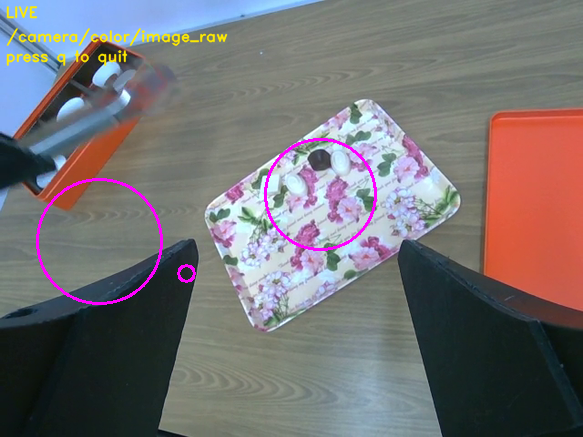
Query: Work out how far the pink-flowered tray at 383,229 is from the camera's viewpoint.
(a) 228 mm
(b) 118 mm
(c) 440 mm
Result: c
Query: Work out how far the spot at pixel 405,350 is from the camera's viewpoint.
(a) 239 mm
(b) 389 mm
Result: b
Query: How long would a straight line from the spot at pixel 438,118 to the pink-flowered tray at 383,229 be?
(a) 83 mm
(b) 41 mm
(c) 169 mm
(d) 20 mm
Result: c
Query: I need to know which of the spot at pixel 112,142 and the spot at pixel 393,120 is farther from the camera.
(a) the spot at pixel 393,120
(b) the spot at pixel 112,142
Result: b
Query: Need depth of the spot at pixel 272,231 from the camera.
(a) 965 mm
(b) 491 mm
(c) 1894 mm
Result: b
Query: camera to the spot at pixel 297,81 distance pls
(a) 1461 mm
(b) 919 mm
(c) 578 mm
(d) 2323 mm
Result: c
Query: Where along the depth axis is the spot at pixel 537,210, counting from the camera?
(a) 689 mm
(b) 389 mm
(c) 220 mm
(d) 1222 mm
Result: b
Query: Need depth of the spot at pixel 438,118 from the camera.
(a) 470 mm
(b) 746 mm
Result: a
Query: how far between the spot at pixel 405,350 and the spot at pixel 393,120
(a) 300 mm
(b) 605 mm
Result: a
